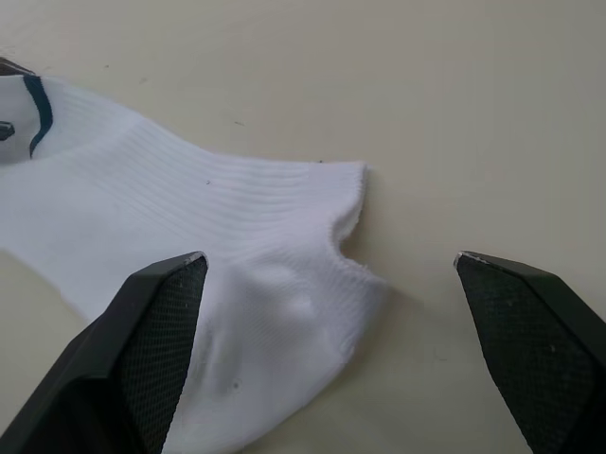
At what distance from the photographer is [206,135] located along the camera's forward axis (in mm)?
148

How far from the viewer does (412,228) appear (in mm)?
110

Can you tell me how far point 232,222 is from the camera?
13.0 centimetres

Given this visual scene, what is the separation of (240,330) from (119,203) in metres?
0.08

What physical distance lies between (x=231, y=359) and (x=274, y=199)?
53 mm

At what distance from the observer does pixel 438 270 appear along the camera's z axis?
0.10 meters

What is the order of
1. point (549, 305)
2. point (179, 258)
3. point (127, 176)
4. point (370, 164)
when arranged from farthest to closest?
point (127, 176) → point (370, 164) → point (179, 258) → point (549, 305)

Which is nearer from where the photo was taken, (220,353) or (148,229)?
(220,353)

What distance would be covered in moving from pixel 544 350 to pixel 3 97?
247mm

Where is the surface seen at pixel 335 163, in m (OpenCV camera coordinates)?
(0.011, -0.020, 0.123)

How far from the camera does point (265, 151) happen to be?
0.445 ft

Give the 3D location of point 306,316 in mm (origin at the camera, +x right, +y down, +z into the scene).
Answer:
(1, 26, 103)

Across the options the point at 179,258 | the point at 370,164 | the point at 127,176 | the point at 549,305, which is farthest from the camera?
the point at 127,176

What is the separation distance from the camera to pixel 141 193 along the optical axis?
0.15 metres

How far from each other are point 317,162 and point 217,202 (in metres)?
0.04

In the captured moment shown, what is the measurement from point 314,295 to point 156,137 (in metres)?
0.10

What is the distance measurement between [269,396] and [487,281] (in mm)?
65

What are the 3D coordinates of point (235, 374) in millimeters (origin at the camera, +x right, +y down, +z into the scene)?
(-19, 43, 105)

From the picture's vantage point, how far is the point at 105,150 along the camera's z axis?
0.523 feet

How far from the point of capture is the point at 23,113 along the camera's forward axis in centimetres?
18.5

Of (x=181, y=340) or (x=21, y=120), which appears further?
(x=21, y=120)

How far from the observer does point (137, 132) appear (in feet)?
0.52
